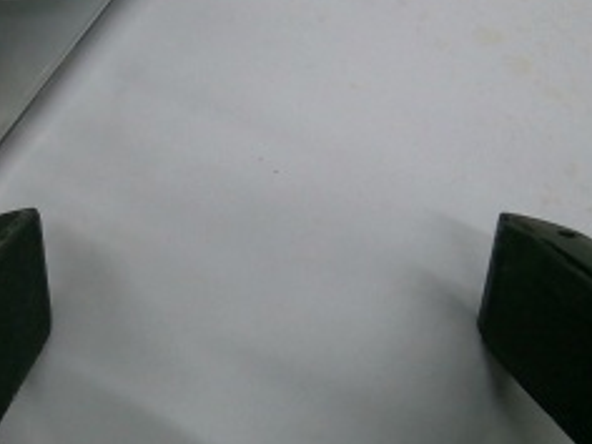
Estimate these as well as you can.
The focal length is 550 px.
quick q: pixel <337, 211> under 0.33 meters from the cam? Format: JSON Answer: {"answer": true}
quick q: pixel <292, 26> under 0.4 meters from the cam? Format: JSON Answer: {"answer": true}
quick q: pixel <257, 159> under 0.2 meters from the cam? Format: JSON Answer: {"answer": true}
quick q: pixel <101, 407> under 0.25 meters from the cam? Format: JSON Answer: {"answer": true}
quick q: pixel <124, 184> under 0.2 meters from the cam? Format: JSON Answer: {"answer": true}
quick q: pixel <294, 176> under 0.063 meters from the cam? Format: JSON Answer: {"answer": false}
